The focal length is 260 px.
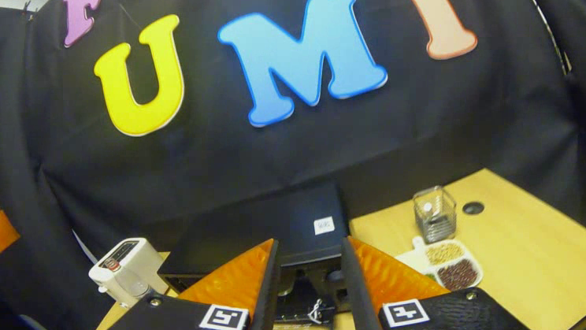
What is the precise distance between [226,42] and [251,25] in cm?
7.5

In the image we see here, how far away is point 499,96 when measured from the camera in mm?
517

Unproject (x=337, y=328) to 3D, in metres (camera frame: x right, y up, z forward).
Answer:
(0.072, -0.332, 0.355)

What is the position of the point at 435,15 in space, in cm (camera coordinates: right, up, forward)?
(36.9, 42.6, 46.3)

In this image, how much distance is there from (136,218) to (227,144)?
16.42 inches

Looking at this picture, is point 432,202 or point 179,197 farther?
point 179,197

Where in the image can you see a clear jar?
[434,213]

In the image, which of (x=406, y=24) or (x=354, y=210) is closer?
(x=406, y=24)

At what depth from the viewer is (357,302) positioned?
0.293 ft

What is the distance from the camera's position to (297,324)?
0.347 m

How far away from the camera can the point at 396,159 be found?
596 millimetres

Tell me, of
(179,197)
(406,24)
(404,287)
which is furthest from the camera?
(179,197)

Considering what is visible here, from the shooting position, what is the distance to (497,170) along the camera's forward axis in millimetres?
595

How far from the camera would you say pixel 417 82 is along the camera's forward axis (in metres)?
0.528

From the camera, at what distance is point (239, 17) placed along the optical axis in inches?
19.56

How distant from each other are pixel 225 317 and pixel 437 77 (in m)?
0.663

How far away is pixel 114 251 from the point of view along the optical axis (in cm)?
56.4

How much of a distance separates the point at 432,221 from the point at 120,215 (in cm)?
85.8
